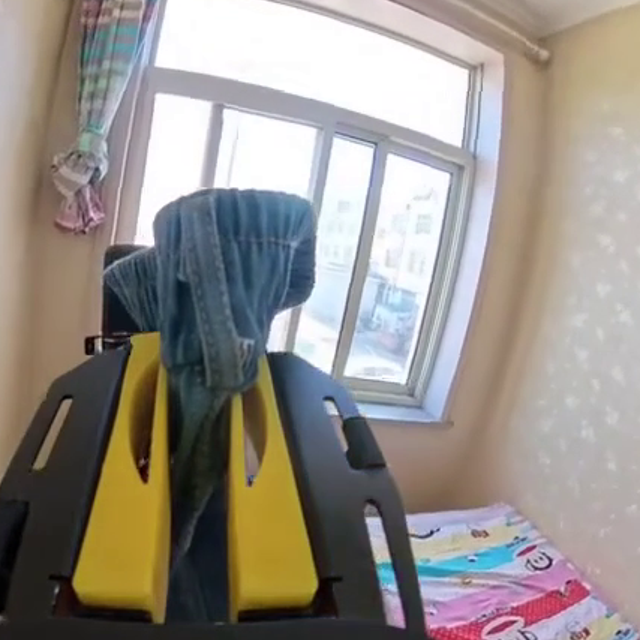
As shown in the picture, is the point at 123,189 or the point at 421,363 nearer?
the point at 123,189

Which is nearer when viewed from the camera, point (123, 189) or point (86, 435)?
point (86, 435)

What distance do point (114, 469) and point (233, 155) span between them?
2016mm

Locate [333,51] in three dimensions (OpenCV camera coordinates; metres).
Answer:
(0.149, -1.382, 1.992)

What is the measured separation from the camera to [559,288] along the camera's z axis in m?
2.084

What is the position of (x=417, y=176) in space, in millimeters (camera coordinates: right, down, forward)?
(563, -781, 2290)

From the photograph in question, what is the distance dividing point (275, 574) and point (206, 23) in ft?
7.540

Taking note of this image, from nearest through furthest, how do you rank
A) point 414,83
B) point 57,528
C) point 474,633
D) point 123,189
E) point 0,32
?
point 57,528 < point 0,32 < point 474,633 < point 123,189 < point 414,83

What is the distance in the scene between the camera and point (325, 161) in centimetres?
203.9

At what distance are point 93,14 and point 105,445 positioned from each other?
6.211ft

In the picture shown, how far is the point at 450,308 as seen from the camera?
2.431 meters

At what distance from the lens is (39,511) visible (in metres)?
0.057

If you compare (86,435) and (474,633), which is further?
(474,633)

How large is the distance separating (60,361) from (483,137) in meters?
2.493

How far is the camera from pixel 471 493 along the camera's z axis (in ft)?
7.799

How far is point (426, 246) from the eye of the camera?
2.395 meters

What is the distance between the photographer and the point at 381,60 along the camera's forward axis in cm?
209.3

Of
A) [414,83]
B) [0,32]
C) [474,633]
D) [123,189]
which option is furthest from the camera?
[414,83]

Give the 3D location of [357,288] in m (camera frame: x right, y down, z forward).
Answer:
(0.198, -0.164, 2.236)

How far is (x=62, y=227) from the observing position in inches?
54.03

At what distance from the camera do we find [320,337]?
2230 mm

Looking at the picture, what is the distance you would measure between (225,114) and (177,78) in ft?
0.927

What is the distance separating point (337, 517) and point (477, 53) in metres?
2.694
